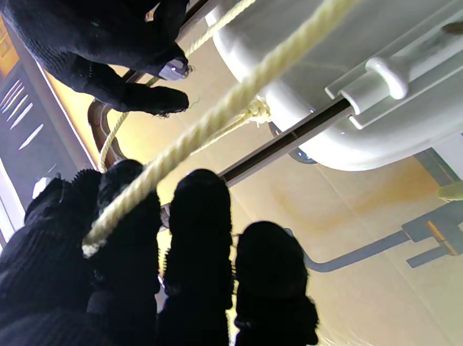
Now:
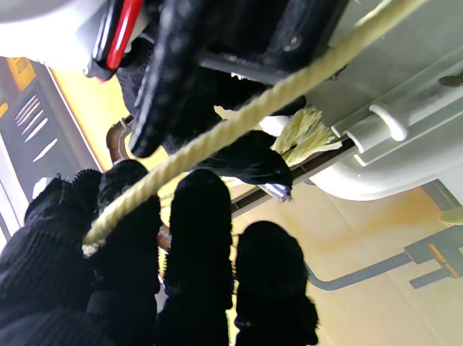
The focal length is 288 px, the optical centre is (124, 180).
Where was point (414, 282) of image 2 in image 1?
[411, 261]
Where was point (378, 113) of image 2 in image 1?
[376, 68]
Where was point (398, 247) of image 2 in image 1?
[395, 225]
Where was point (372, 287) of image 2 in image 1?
[368, 267]
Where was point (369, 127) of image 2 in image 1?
[366, 85]
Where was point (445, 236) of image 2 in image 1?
[444, 212]
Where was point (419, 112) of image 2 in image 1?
[420, 66]
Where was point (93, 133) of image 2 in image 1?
[78, 116]
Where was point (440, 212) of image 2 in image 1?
[438, 187]
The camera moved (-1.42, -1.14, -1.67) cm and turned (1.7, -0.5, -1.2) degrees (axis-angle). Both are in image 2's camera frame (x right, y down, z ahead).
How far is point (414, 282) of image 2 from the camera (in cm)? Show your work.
In image 1: (411, 261)
Lens distortion: too large to triangulate
Depth ≈ 30.8 cm
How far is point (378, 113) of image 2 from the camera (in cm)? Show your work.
In image 1: (376, 68)
Lens distortion: small
Corrected for the turn = (376, 68) rotated by (-1.7, 0.5, 1.2) degrees = (380, 82)
Shift in y = 82 − 113 = -31 px
Pixels from centre = 82 − 180 = -98 px
Depth = (focal length × move down − pixels from centre × move ahead) / shift = (288 × (-1.14) − (-98) × (-1.67)) / (-31) = (-328.32 − 163.66) / (-31) = -491.98 / (-31) = 15.9 cm
